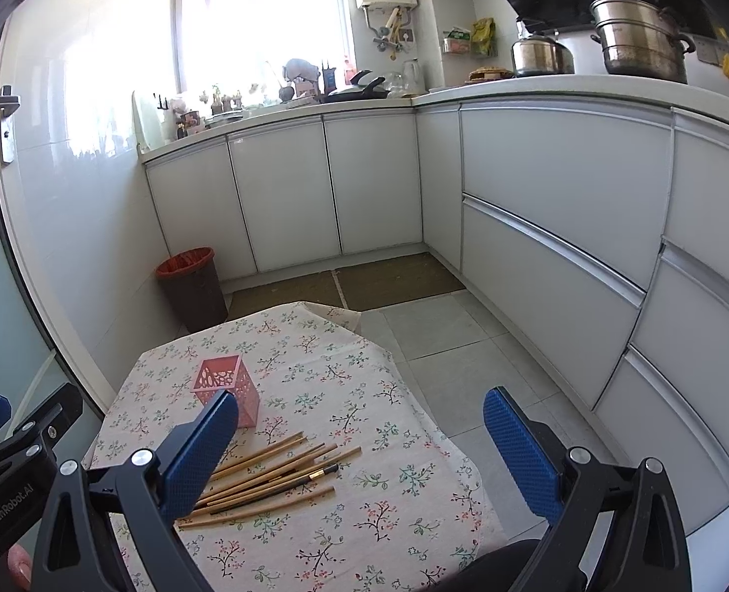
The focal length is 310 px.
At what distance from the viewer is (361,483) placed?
1.127ft

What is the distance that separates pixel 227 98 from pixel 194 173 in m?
0.726

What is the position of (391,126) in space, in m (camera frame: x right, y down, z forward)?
(0.113, -0.723, 1.156)

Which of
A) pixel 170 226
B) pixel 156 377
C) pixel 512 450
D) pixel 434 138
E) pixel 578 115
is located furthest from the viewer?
pixel 170 226

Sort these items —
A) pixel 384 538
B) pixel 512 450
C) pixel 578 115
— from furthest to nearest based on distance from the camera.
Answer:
pixel 578 115 → pixel 384 538 → pixel 512 450

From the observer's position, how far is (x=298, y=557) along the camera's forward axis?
25.4 centimetres

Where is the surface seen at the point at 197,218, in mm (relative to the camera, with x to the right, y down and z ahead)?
(-721, -343, 1157)

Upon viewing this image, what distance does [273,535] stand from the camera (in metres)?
0.279

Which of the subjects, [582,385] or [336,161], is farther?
[336,161]

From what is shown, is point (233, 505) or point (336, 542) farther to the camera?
point (233, 505)

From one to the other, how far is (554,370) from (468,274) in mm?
492

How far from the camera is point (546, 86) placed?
1.432 feet

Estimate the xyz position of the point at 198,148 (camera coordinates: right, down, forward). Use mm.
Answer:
(-676, -613, 1011)

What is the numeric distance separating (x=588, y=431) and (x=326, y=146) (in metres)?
1.333

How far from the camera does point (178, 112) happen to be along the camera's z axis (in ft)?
4.199

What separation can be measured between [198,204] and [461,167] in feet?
3.451

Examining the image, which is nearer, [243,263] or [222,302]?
[222,302]

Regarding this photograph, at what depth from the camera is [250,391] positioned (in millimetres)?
451

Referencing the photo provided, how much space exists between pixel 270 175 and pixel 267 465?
3.622 feet

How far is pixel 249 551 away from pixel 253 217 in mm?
1213

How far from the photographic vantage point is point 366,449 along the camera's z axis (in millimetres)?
389

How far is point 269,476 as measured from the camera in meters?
0.350

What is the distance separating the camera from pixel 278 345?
2.001 ft
